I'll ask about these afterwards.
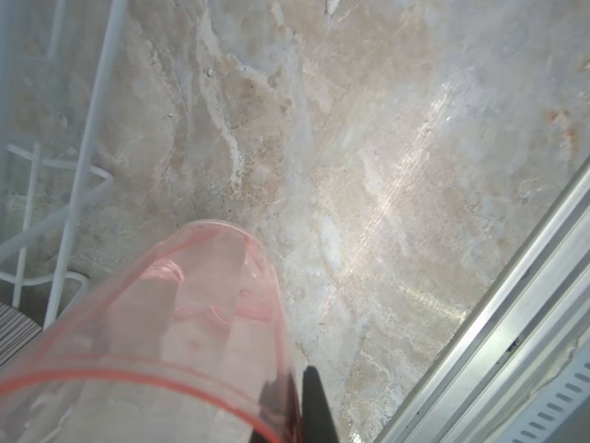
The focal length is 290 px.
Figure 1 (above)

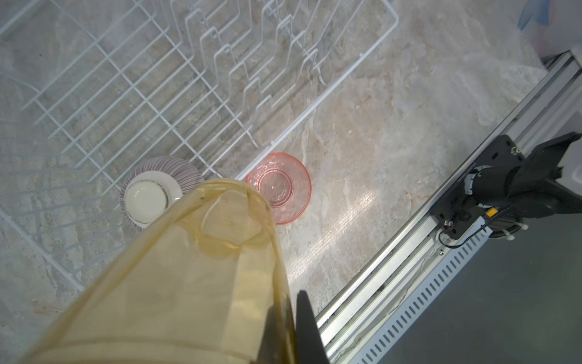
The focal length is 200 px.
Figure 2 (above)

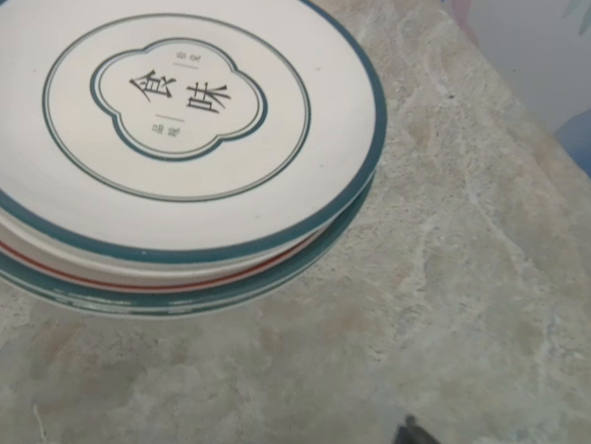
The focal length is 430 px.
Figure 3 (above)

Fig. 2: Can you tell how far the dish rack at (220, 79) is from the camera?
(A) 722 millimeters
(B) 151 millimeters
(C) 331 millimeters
C

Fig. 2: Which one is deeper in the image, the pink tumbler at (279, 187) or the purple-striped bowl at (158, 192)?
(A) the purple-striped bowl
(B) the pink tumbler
B

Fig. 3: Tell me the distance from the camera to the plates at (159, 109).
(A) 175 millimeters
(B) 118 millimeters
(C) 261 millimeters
A

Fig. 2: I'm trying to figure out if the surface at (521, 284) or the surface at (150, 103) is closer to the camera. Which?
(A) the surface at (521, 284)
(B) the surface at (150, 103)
B

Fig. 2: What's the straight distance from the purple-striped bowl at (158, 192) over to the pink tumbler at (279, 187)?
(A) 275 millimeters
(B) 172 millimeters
B

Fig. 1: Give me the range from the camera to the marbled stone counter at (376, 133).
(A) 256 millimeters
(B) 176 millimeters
B

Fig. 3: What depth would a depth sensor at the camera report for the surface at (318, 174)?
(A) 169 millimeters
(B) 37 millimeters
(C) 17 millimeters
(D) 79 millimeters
A

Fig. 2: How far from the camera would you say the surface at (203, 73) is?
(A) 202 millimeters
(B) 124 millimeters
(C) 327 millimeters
C

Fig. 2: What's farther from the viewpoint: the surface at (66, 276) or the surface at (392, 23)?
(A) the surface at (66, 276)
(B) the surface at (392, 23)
B

